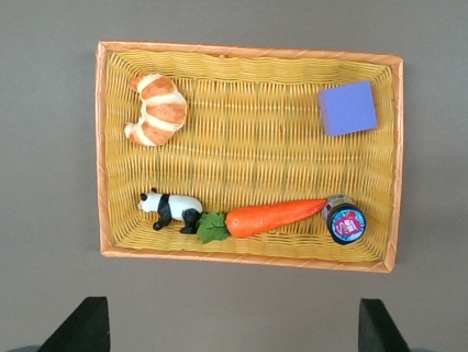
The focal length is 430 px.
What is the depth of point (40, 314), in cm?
64.7
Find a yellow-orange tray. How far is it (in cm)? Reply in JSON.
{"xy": [247, 153], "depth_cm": 61.6}
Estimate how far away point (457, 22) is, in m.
0.60
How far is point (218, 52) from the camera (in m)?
0.55
